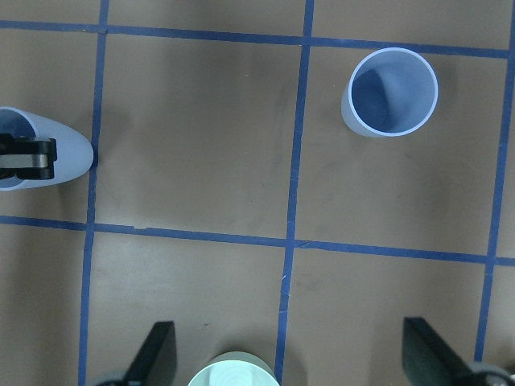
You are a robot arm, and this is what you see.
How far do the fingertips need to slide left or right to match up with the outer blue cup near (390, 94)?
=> 5.3 inches right.
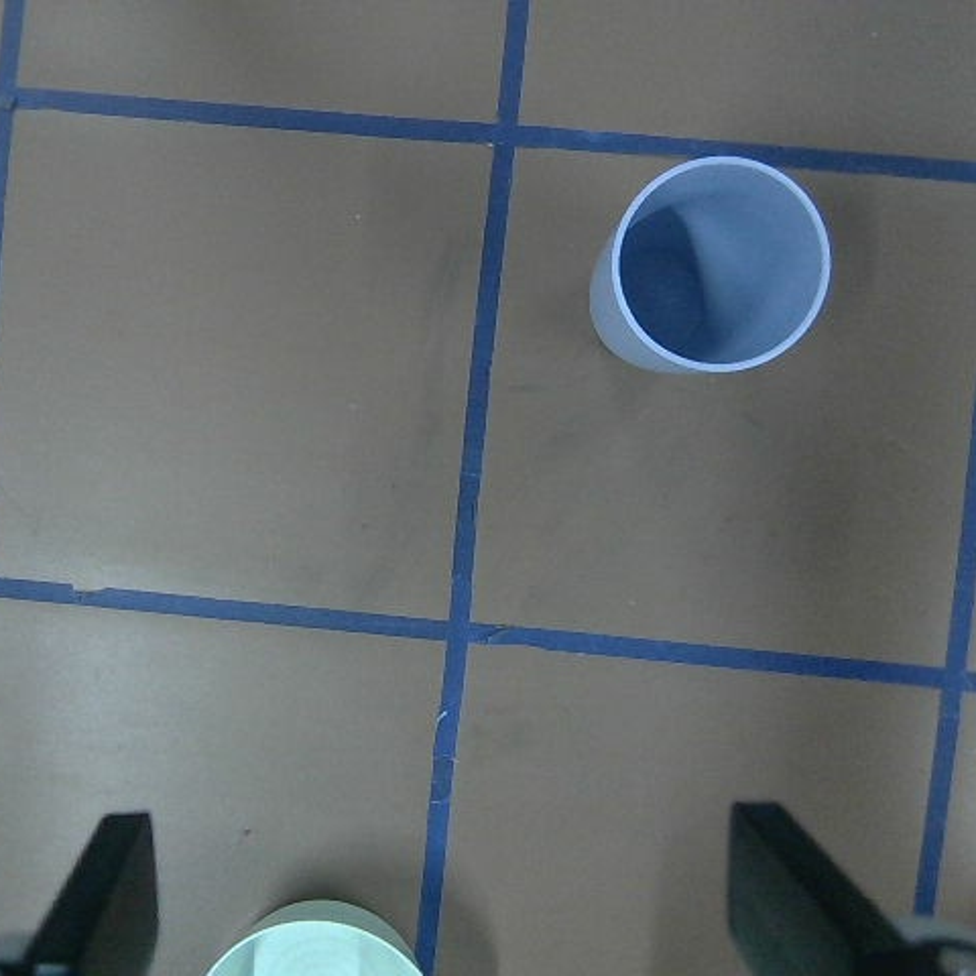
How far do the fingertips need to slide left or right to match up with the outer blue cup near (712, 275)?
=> 5.7 inches right.
